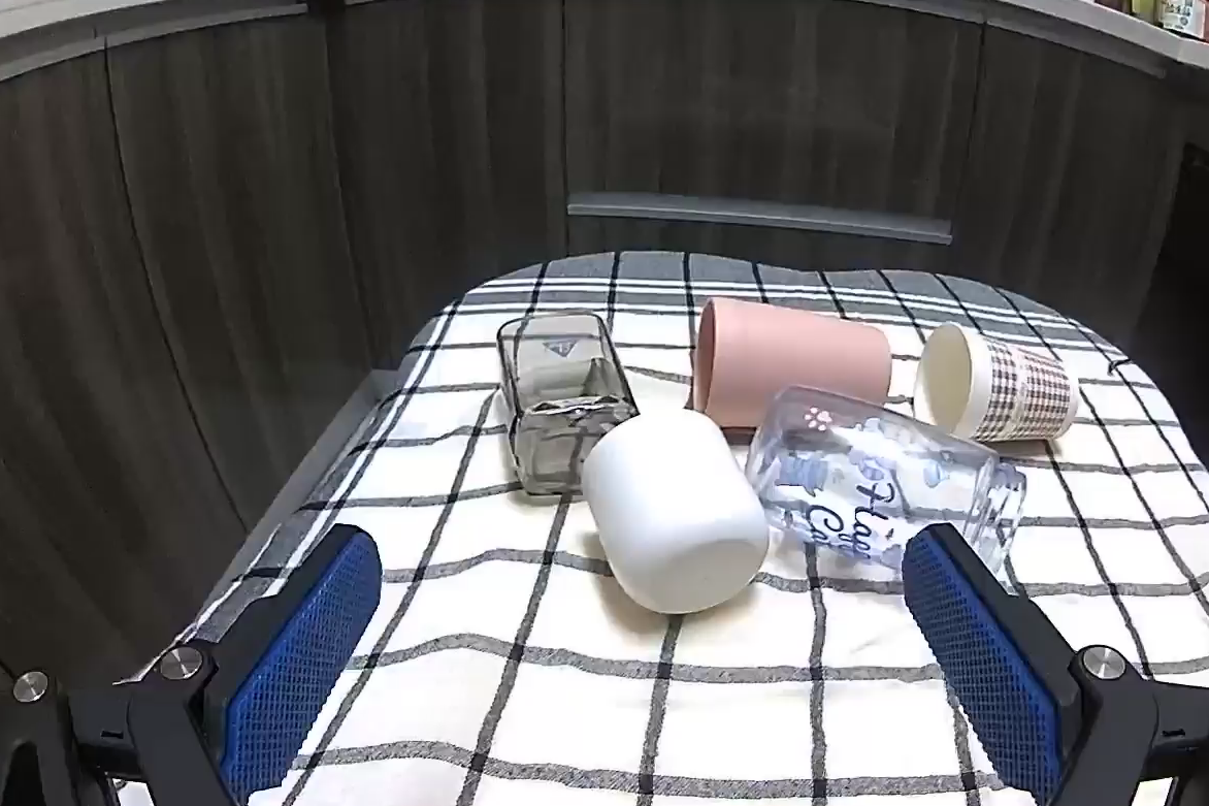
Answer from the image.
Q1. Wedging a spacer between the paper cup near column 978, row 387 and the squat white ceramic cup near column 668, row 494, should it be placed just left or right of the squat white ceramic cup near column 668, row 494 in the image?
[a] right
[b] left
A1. [a]

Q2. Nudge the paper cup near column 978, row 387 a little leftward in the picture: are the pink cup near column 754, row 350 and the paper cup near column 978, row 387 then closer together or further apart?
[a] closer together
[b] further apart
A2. [a]

